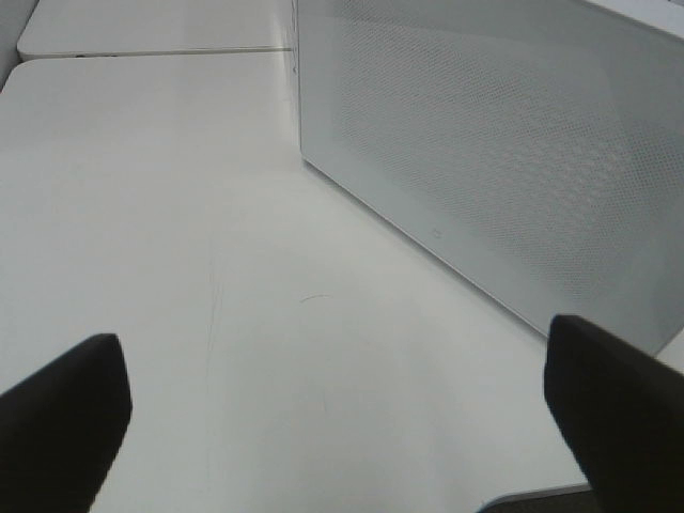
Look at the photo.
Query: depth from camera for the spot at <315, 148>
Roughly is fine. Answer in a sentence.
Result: The distance between the lens and the spot at <315, 148> is 52 cm.
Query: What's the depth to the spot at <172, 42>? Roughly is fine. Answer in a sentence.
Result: Along the camera's viewing axis, the spot at <172, 42> is 72 cm out.
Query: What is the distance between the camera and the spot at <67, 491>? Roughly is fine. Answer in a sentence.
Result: The spot at <67, 491> has a depth from the camera of 10 cm.
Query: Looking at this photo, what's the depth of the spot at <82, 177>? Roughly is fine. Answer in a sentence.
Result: As far as I can tell, the spot at <82, 177> is 54 cm from the camera.
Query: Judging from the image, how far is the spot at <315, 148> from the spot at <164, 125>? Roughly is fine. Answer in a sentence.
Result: From the spot at <315, 148> to the spot at <164, 125> it is 19 cm.
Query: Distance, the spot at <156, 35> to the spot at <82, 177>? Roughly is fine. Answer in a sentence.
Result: The actual distance between the spot at <156, 35> and the spot at <82, 177> is close to 29 cm.
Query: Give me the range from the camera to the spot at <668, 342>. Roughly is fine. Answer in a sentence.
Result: The spot at <668, 342> sits 33 cm from the camera.
